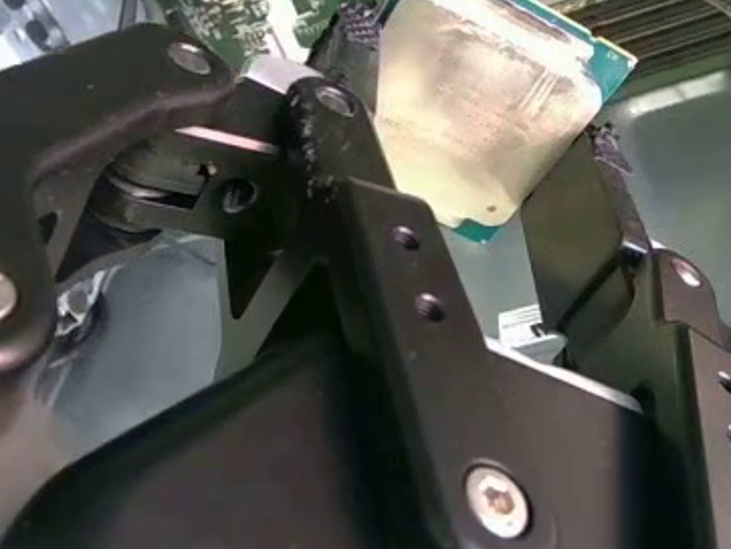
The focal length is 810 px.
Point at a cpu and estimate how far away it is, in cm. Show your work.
Position in the image: (489, 91)
Edges: (378, 48), (560, 152)
Span in the image = √((560 − 378)² + (152 − 48)²) = 210 px
True span ≈ 4.0 cm
Depth = focal length × true span / span in the image = 810 × 4.0 / 210 = 15.4 cm
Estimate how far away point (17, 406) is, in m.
0.062
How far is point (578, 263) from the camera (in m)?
0.134
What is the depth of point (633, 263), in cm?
12.5
